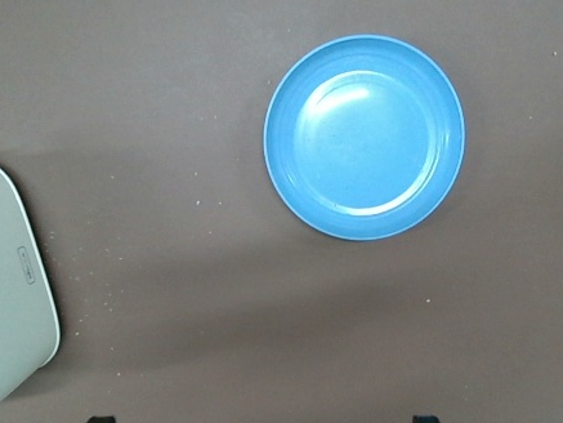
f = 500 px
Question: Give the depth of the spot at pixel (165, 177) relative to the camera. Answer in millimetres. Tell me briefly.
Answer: That's 519 mm.

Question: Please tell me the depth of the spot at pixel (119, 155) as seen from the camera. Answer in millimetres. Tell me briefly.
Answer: About 516 mm.

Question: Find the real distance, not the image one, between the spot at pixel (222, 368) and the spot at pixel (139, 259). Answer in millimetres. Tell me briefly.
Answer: 150 mm or so.

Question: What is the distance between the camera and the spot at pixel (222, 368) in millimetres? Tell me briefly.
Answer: 549 mm.

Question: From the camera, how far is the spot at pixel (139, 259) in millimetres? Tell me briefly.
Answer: About 531 mm from the camera.

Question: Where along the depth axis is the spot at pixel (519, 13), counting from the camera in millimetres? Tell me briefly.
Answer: Close to 496 mm.

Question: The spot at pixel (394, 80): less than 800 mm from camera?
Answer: Yes

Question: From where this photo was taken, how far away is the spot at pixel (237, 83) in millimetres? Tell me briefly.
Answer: 506 mm or so.

